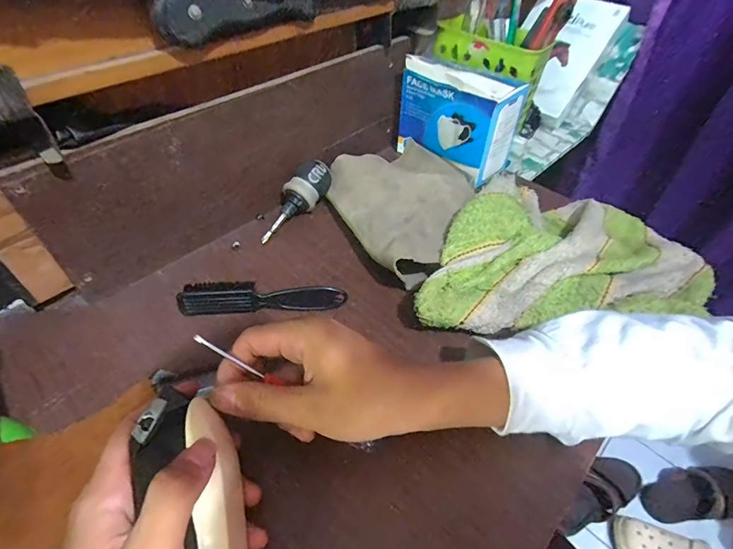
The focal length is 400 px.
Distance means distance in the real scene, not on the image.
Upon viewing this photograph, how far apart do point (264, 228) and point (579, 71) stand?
22.41 inches

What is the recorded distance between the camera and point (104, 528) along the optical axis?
0.172 metres

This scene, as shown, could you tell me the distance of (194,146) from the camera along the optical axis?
34.0 centimetres

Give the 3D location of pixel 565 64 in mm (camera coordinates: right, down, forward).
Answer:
(323, -340, 642)

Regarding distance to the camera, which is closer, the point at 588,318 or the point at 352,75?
the point at 588,318

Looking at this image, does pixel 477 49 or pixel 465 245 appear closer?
pixel 465 245

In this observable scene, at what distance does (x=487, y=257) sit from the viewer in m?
0.351

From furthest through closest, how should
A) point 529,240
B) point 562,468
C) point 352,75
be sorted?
point 352,75 → point 529,240 → point 562,468

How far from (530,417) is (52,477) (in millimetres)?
297

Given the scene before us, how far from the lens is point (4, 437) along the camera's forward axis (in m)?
0.249

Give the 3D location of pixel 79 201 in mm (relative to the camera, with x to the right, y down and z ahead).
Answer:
(-217, -55, 300)

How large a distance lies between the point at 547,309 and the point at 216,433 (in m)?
0.271

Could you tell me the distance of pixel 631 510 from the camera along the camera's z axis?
3.178ft

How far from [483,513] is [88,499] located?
21.3 cm

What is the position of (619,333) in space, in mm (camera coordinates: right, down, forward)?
(166, 39, 259)

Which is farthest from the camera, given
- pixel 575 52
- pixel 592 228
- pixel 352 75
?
pixel 575 52

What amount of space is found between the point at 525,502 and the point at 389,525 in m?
0.087

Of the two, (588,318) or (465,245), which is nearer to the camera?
(588,318)

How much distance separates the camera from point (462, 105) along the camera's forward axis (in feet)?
1.410

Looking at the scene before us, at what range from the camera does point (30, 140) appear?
0.282 meters

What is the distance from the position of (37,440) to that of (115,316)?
119 millimetres

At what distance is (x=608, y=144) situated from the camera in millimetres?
763

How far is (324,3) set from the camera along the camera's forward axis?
34.4cm
